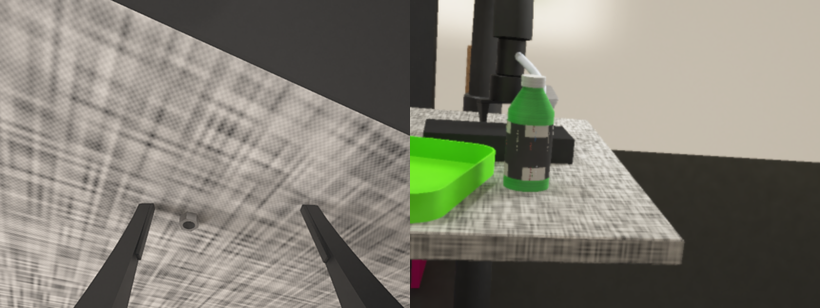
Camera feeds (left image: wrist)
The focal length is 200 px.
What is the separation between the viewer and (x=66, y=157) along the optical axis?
0.090m

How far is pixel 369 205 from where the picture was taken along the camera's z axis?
109mm

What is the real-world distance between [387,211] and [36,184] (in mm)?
186

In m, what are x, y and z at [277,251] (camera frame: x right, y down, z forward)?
(0.047, 0.064, 0.132)

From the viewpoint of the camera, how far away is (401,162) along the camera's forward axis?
93 millimetres

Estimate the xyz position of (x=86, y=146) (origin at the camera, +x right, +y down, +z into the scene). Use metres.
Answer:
(-0.052, -0.003, 0.088)

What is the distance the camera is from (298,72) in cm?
3.4

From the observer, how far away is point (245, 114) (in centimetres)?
8.0

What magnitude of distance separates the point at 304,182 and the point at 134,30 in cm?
9.6

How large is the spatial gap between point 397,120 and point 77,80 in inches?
3.61

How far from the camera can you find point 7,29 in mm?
64

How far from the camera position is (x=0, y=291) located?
159mm

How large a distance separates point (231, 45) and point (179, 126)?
5.3 centimetres

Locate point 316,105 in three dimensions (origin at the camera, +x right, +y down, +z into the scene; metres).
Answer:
(0.044, -0.019, 0.078)

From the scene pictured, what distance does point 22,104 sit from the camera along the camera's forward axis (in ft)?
0.252

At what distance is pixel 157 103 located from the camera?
0.077 m
